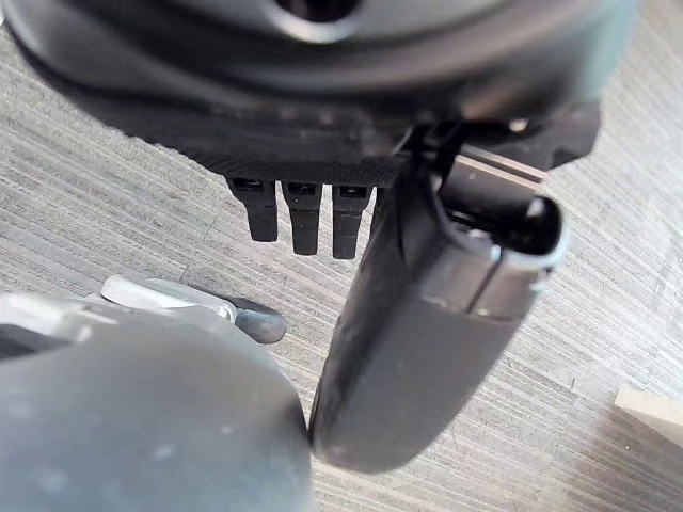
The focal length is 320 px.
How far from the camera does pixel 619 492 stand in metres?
0.892

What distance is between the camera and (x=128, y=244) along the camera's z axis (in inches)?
22.95

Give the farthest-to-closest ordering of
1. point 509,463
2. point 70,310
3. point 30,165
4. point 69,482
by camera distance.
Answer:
1. point 509,463
2. point 30,165
3. point 70,310
4. point 69,482

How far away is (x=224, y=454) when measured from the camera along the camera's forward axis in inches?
3.14

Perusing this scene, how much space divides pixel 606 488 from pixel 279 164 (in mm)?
1234

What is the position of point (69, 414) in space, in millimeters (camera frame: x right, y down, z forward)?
(-60, 31, 67)

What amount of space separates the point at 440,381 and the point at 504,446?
2.928ft

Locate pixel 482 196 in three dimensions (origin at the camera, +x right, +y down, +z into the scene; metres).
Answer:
(0.022, -0.013, 0.057)

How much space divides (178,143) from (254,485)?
0.260ft

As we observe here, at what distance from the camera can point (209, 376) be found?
10.0 centimetres

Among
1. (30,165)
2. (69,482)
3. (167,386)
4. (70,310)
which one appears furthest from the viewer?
(30,165)

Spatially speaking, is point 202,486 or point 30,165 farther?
point 30,165

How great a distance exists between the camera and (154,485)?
0.063 metres

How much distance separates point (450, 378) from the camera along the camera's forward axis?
6.5cm

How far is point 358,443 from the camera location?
0.083 meters

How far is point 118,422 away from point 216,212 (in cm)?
60.9

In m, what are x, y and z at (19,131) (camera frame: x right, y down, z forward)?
(-0.573, -0.232, 0.543)

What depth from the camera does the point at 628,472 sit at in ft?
2.962

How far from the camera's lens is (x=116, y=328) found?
0.331ft

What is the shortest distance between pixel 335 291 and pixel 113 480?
2.038 ft

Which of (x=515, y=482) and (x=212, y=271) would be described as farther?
(x=515, y=482)

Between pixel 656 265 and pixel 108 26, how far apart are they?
131.8 cm

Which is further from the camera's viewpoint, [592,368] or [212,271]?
[592,368]
